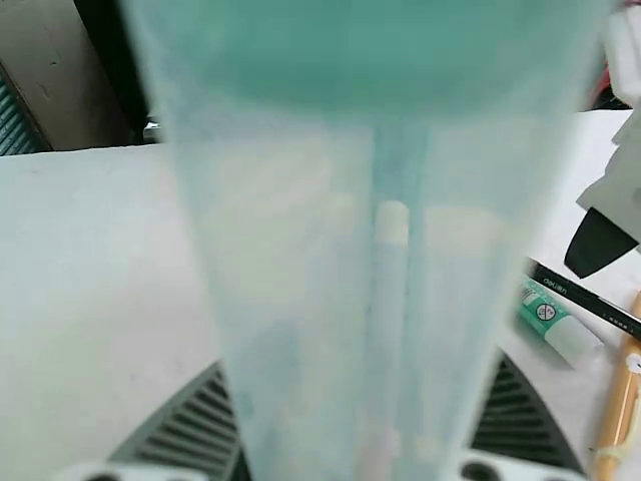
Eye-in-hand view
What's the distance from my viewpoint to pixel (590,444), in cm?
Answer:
Estimated at 19.7 centimeters.
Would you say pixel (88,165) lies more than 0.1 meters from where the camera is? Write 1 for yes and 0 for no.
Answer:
1
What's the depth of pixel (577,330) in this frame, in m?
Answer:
0.223 meters or so.
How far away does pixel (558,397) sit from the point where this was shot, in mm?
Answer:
213 millimeters, roughly.
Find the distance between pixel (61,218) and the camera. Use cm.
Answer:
Around 29.3 centimeters.
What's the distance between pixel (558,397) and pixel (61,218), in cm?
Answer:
That's roughly 29.9 centimeters.
